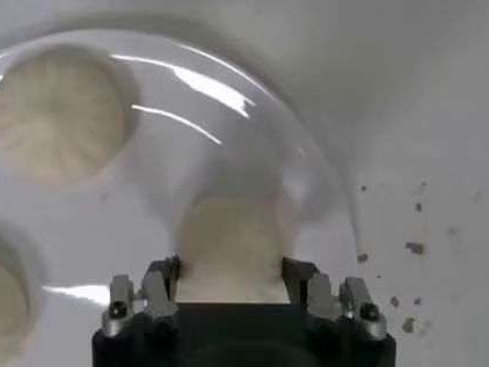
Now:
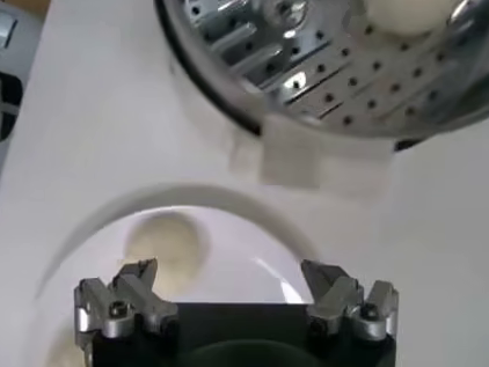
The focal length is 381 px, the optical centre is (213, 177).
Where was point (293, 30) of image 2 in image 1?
out of view
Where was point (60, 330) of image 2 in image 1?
out of view
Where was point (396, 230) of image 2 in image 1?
[419, 68]
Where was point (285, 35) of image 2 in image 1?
out of view
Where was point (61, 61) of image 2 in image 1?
out of view
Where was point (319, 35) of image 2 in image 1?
out of view
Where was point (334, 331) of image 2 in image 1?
on the gripper
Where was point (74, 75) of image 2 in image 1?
out of view
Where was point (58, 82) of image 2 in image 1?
out of view
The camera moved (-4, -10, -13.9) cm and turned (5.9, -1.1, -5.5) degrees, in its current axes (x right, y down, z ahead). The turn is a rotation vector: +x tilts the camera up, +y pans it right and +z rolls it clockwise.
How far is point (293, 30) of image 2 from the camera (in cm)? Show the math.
Match in image 1: out of view, so can't triangulate
Estimated depth ~ 29.9 cm
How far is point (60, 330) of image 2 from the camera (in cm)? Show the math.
Match in image 1: out of view, so can't triangulate
Estimated depth ~ 38.0 cm
